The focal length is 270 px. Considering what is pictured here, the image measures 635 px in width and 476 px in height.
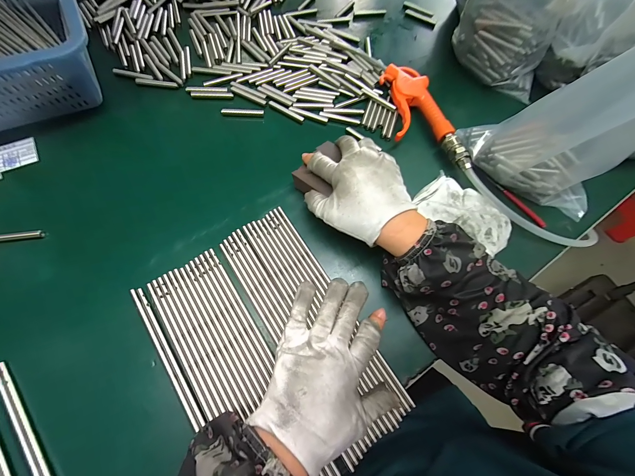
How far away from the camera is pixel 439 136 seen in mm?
361

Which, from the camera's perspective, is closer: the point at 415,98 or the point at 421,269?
the point at 421,269

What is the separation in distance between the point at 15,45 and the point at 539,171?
0.665 m

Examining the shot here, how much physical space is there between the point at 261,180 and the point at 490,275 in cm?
27.5

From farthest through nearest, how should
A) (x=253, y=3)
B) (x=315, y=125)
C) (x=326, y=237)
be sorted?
(x=253, y=3)
(x=315, y=125)
(x=326, y=237)

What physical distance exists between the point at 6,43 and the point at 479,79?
0.655 meters

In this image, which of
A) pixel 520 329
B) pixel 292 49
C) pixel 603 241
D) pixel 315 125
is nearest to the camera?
pixel 520 329

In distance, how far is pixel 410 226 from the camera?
253 millimetres

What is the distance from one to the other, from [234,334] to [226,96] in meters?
0.327

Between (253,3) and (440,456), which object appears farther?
(253,3)

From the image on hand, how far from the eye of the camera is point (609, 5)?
373mm

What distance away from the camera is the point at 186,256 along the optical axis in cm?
29.7

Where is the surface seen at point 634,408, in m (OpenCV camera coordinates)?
(0.209, 0.112, 0.176)

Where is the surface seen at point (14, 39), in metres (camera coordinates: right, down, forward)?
(-0.386, -0.253, 0.341)

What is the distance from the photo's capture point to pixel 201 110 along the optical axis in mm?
379

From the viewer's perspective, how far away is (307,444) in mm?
197

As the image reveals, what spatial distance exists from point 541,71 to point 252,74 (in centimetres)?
44.5

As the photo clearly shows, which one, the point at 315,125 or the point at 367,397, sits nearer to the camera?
the point at 367,397

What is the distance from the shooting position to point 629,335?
1024 millimetres

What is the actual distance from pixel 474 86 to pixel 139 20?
1.799ft

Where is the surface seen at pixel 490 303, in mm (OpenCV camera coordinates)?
(153, 58, 236)

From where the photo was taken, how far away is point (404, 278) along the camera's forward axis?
0.262 metres

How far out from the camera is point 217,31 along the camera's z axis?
433mm
